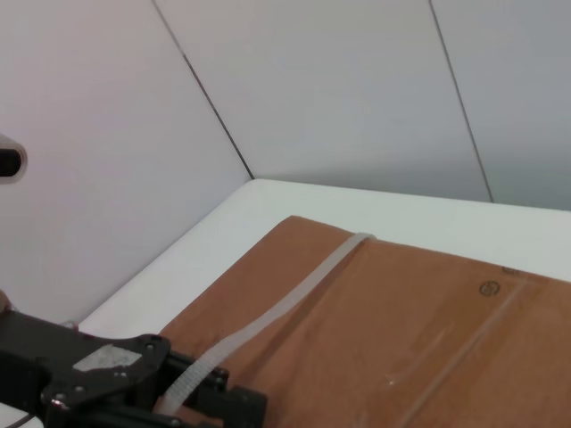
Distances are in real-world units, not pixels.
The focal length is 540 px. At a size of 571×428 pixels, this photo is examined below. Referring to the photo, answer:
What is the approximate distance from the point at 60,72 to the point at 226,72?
0.777ft

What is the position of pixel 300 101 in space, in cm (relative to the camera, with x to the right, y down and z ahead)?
(1.2, -16.2, 76.8)

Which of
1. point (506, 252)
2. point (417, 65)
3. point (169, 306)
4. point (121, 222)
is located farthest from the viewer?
point (121, 222)

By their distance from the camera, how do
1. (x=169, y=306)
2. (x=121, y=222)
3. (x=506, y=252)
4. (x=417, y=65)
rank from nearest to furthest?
(x=506, y=252) → (x=417, y=65) → (x=169, y=306) → (x=121, y=222)

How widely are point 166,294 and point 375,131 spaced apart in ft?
1.220

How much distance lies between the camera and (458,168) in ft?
2.140

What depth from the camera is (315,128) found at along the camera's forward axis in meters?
0.784

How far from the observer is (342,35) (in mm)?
641

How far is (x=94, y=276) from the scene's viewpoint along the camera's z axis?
0.835 meters

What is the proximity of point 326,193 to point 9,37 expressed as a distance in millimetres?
480

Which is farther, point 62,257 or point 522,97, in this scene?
point 62,257

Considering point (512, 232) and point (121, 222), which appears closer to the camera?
point (512, 232)

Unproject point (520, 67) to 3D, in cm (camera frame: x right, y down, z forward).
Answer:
(21.8, -14.1, 52.0)

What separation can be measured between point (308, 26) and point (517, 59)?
259mm

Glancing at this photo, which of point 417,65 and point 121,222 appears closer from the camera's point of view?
point 417,65

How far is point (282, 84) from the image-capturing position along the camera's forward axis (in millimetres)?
769

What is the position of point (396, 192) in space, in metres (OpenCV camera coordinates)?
(0.147, -0.032, 0.755)

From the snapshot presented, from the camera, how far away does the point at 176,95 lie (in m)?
0.886

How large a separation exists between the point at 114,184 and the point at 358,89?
407 millimetres

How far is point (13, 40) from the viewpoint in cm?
72.4

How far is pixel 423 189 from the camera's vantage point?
714 mm

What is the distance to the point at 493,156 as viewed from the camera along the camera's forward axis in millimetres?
607

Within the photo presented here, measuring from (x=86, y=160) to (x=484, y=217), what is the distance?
56.4 centimetres
